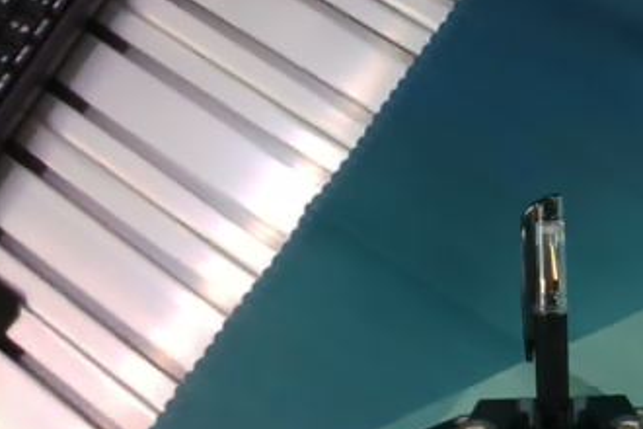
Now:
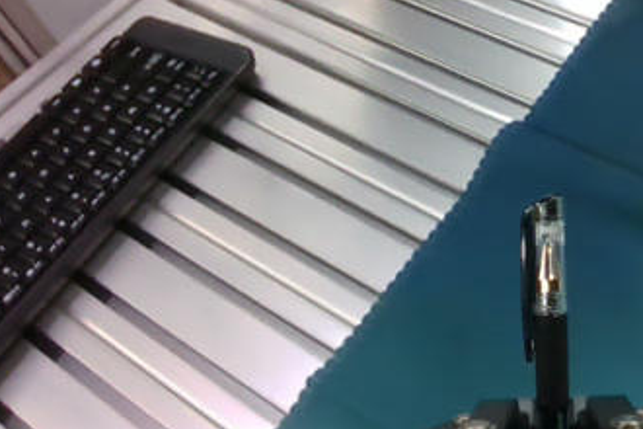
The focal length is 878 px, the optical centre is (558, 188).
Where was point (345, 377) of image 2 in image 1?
[345, 204]
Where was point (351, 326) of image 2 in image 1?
[345, 148]
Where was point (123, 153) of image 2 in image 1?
out of view
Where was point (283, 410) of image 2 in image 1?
[283, 233]
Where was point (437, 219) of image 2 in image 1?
[430, 30]
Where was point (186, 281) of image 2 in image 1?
[166, 94]
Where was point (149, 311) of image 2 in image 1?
[131, 125]
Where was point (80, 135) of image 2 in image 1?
out of view
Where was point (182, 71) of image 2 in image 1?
out of view
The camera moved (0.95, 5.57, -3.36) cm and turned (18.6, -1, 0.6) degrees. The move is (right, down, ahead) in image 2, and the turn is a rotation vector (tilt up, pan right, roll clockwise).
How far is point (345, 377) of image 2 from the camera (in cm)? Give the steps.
Match in image 1: (345, 204)
Lens distortion: small
With the camera's turn undone = (345, 204) rotated by (-18.6, 1, -0.6) degrees = (350, 503)
Shift in y = 503 - 377 = 126 px
Pixels from centre = 503 - 188 = 315 px
Depth = (focal length * move down - pixels from centre * move ahead) / shift = (878 * 5.57 - 315 * (-3.36)) / 126 = (4890.46 - (-1058.4)) / 126 = 5948.86 / 126 = 47.2 cm
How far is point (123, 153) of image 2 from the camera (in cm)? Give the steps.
Match in image 1: out of view, so can't triangulate
Estimated depth ≈ 56.1 cm
